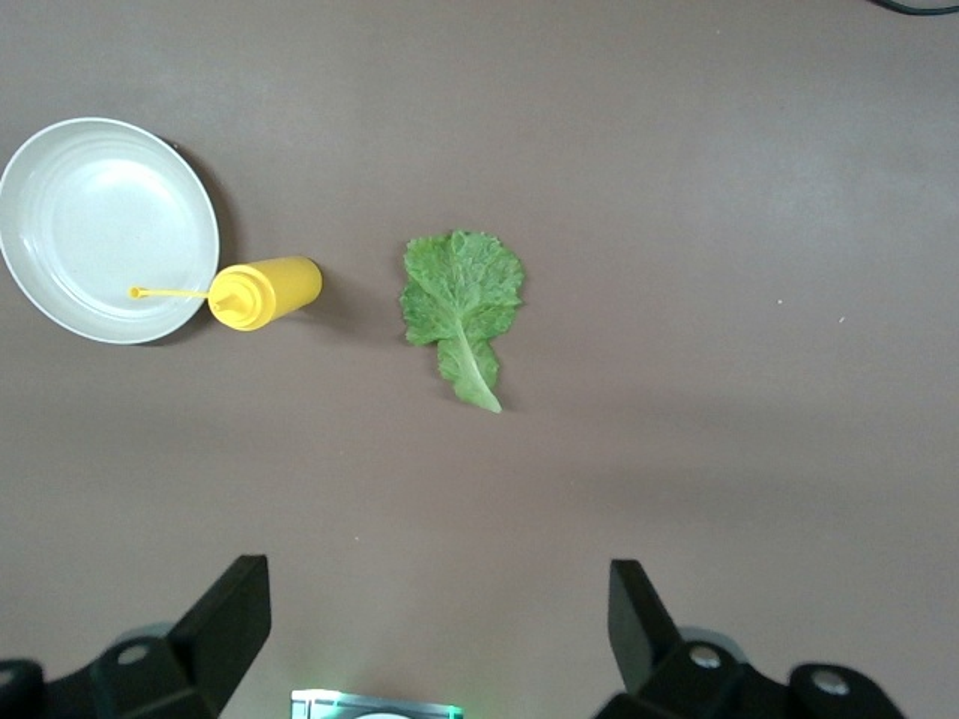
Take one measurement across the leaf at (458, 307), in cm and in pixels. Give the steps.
Physical size ~ 14.0 cm
Edges: (450, 381), (468, 233)
Apparent size = sqrt((468 - 450)**2 + (381 - 233)**2) = 149 px
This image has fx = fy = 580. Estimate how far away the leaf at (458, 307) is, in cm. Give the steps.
Depth = focal length * physical size / apparent size = 580 * 14.0 / 149 = 54.5 cm
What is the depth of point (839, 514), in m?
0.607
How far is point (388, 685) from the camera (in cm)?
65.5
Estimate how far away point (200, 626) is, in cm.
11.5
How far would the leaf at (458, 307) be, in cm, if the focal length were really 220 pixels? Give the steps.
Depth = focal length * physical size / apparent size = 220 * 14.0 / 149 = 20.7 cm
